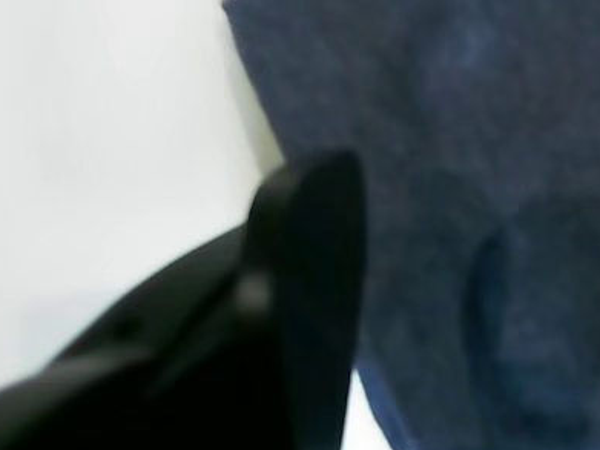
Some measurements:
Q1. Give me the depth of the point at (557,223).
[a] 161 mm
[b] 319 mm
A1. [a]

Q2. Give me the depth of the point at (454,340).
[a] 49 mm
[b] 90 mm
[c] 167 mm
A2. [c]

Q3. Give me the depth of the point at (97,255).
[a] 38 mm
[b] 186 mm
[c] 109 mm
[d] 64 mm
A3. [b]

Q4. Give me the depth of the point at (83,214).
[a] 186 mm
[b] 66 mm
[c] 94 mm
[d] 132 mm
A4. [a]

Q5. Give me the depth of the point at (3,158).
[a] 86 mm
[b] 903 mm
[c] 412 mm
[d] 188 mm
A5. [d]

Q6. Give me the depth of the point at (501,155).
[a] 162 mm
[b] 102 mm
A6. [a]

